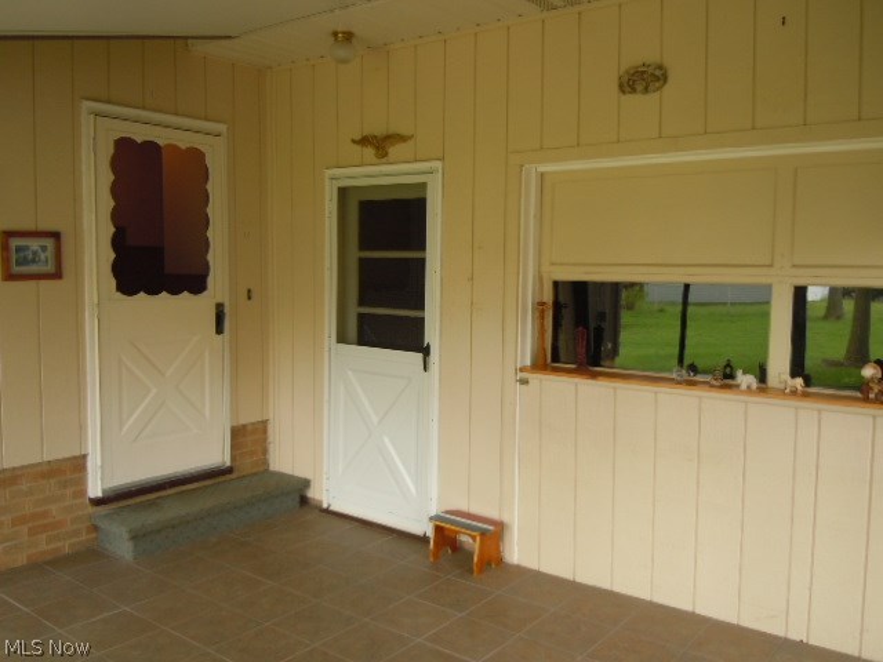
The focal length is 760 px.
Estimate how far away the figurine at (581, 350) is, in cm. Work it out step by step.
Edges: (582, 325), (582, 369)
True size ≈ 22.8 cm
Apparent size = 369 - 325 = 44 px
Distance from the camera = focal length × true size / apparent size = 760 × 22.8 / 44 = 393.8 cm
